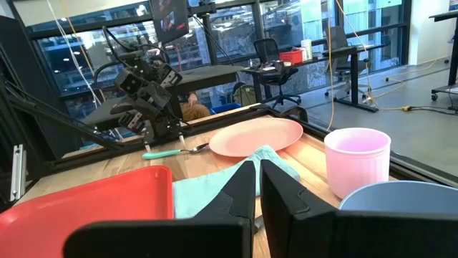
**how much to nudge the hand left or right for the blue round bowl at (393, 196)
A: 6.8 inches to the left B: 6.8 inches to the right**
B

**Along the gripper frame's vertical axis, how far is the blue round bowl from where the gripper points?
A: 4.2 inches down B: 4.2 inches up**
A

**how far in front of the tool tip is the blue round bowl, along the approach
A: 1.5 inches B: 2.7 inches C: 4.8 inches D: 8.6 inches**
C

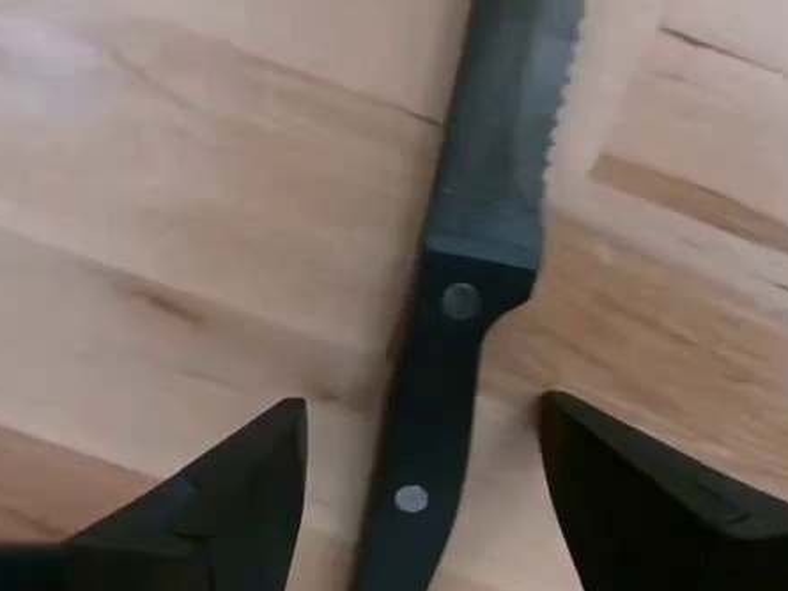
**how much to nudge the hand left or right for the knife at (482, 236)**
0.3 inches to the right

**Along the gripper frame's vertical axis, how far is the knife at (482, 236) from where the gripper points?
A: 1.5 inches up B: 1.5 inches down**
A

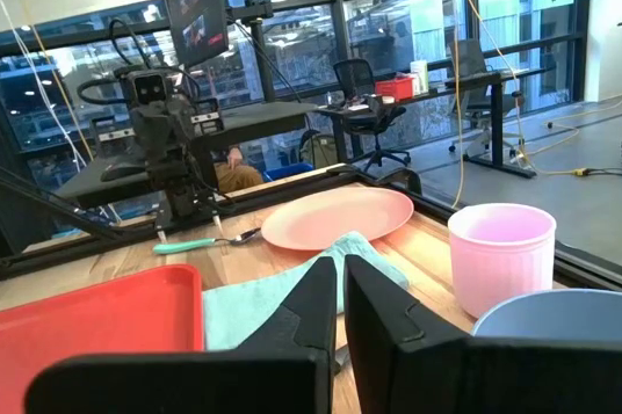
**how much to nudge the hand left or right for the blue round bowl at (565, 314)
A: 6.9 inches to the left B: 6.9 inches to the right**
B

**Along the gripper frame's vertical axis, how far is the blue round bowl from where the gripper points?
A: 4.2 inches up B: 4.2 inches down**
B

